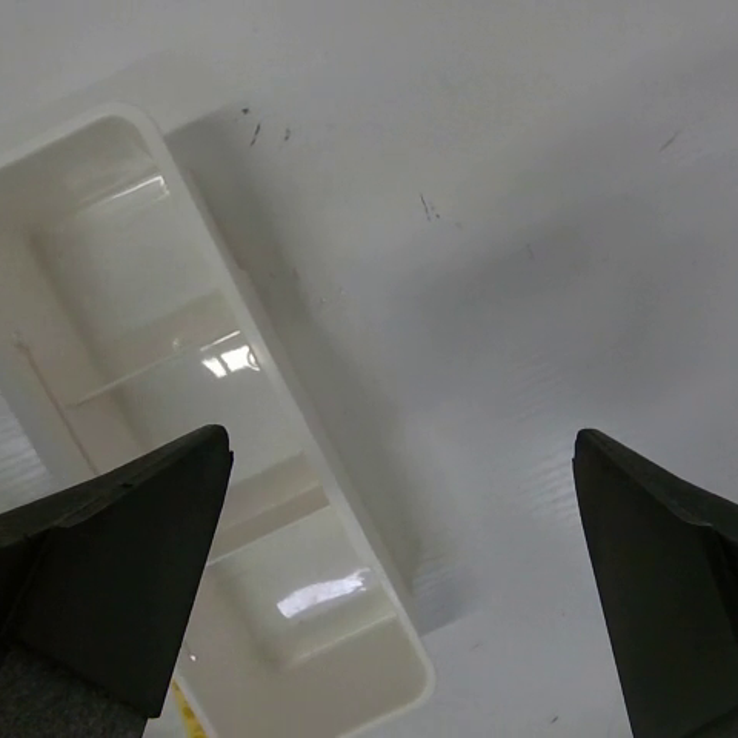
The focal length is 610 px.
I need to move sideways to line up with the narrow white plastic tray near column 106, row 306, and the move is 14.3 cm left.
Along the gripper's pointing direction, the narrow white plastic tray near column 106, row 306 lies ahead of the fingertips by 11.9 cm.
